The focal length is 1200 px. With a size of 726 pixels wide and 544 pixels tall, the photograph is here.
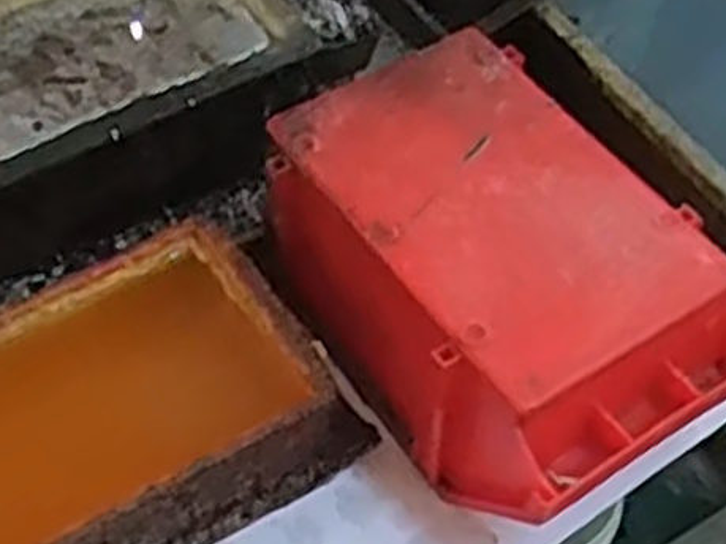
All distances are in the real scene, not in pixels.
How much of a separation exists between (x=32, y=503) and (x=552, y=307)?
270 mm

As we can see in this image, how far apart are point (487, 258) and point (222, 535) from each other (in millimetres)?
187

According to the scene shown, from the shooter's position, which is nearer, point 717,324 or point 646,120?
point 717,324

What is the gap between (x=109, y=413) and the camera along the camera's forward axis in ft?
1.948

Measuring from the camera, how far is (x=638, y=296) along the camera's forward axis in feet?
1.773

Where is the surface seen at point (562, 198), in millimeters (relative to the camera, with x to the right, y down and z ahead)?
(95, -35, 570)

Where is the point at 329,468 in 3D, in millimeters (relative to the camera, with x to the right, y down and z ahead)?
(-17, 100, 604)

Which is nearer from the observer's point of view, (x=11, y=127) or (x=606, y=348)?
(x=606, y=348)

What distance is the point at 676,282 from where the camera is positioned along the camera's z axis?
542mm

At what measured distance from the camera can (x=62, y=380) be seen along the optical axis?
58.9 centimetres

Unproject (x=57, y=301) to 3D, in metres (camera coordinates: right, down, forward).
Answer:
(-0.150, 0.014, 0.592)

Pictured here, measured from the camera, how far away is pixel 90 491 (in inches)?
23.36

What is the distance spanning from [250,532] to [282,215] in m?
0.159

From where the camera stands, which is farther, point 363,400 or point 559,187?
point 363,400

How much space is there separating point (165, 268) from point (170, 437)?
0.277 ft

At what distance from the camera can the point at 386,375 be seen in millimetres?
604

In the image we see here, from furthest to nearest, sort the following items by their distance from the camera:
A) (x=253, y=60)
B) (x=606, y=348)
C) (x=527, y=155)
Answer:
(x=253, y=60) → (x=527, y=155) → (x=606, y=348)

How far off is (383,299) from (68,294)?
0.517ft

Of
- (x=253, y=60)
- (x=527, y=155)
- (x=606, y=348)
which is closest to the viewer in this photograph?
(x=606, y=348)

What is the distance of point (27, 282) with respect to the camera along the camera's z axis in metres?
0.676

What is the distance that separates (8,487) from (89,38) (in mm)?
254

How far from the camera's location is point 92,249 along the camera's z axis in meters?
0.689

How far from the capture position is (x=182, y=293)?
59.5 cm
